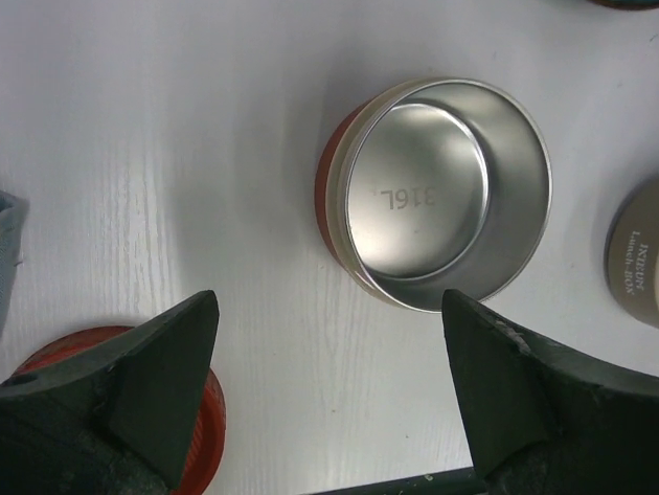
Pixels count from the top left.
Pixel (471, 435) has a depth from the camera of 12 centimeters.
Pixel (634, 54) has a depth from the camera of 26 centimeters.
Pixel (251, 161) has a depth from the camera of 21 centimeters.
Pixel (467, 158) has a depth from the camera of 24 centimeters.
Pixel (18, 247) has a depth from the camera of 19 centimeters.
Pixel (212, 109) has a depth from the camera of 20 centimeters.
